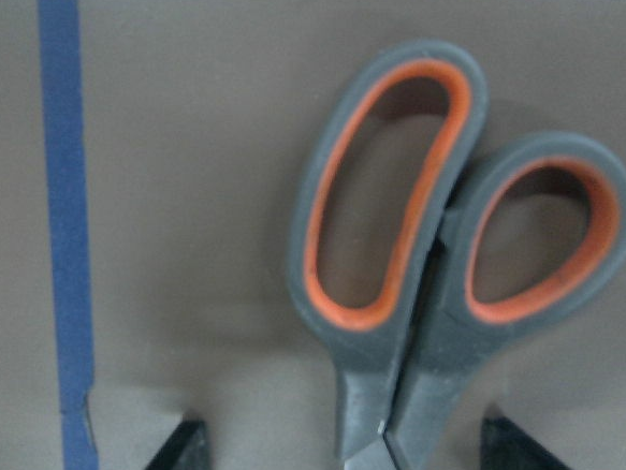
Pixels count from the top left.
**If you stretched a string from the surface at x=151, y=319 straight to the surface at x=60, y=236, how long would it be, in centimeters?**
Roughly 3.1 centimeters.

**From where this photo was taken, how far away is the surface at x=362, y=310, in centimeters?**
Close to 12.5 centimeters.

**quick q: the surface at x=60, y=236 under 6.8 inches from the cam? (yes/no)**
Yes

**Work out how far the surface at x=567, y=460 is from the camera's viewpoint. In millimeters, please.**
Estimated at 139 millimeters.

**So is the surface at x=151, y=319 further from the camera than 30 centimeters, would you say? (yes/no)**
No

